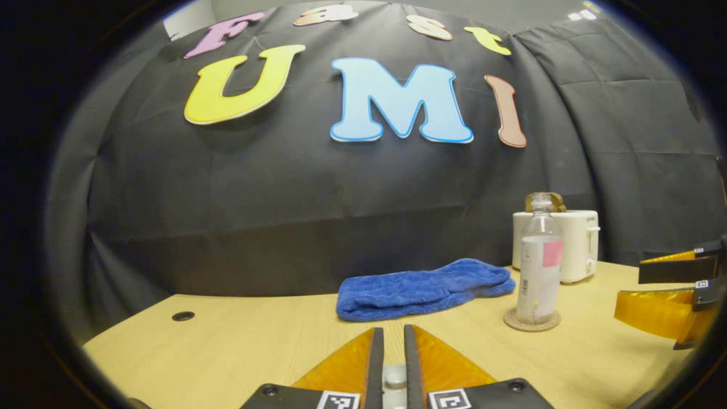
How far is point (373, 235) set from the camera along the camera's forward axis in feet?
1.694

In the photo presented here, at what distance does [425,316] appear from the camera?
1.097 ft

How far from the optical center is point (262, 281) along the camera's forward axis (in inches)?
18.91

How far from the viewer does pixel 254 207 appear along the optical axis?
0.488m

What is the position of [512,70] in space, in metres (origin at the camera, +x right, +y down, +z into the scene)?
(0.543, -0.621, 0.617)

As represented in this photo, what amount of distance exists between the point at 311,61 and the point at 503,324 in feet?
2.684

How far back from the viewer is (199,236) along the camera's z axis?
1.501ft

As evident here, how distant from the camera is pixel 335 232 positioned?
0.507 m

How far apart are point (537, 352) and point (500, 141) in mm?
622

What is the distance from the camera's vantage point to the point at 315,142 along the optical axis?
51.9 cm

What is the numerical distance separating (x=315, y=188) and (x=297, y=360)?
38.8 centimetres

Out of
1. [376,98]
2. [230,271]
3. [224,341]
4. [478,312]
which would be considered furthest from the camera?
[376,98]

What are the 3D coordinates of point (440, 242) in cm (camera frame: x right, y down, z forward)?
(18.8, 10.4, 53.3)

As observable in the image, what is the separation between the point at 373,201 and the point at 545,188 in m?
0.571

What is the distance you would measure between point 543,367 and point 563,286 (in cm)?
29.1

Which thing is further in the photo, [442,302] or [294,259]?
[294,259]

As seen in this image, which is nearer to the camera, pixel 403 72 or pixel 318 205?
pixel 318 205

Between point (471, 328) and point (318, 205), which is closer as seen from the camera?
point (471, 328)

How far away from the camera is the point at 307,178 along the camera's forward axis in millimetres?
510

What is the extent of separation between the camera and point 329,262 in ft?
1.647

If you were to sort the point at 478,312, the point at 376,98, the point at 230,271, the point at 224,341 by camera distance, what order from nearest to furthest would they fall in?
1. the point at 224,341
2. the point at 478,312
3. the point at 230,271
4. the point at 376,98

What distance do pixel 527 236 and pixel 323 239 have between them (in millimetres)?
400

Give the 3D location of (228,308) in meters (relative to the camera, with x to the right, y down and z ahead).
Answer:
(-0.303, 0.240, 0.392)
